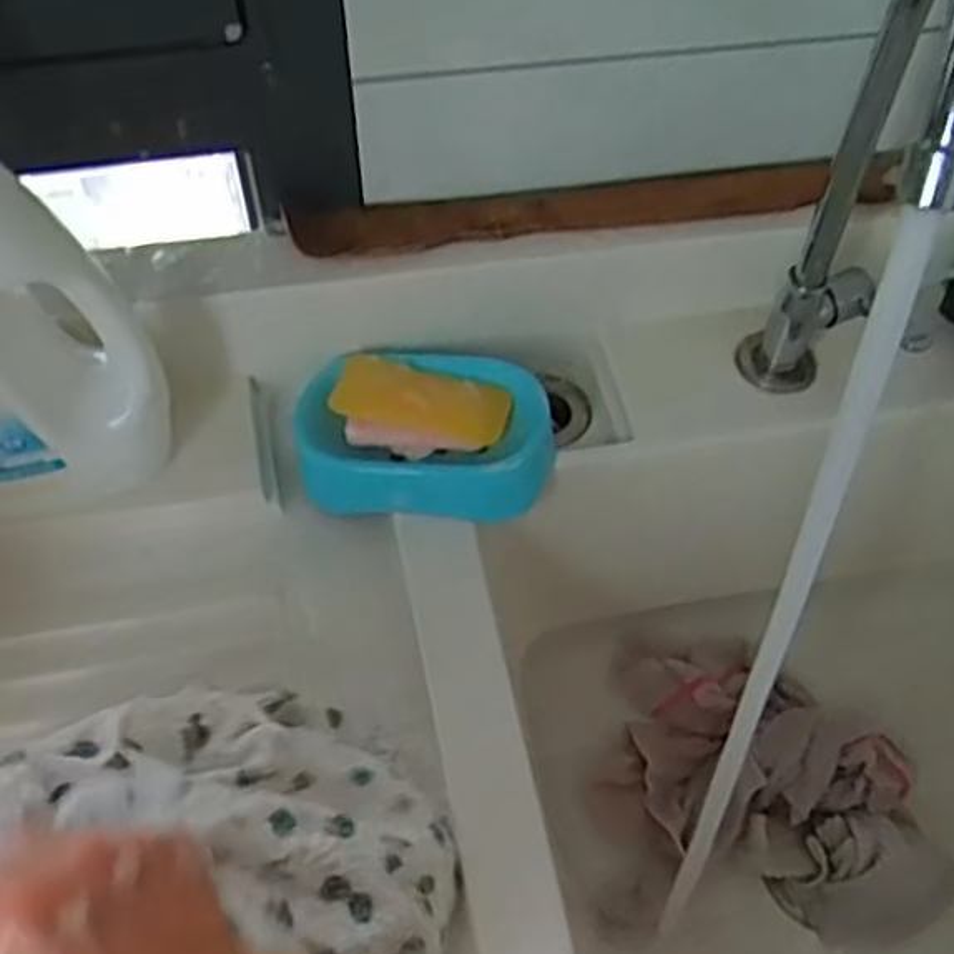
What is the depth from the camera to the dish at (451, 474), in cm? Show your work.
Opposite edges: (292, 426), (555, 440)
Physical span across the view ≈ 15.2 cm
Apparent span = sqrt((555 - 292)^2 + (440 - 426)^2) = 263 px
Focal length ≈ 1040 px
Distance from the camera = focal length * physical span / apparent span = 1040 * 15.2 / 263 = 60.1 cm
